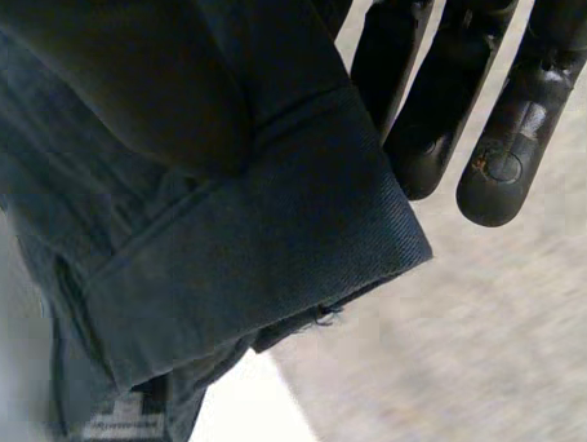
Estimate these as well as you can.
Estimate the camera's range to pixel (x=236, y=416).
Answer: 55.4cm.
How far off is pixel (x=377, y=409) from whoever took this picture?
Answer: 63.3cm.
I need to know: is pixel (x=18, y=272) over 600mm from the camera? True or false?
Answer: False.
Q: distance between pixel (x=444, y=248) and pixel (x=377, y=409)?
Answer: 21.8cm.
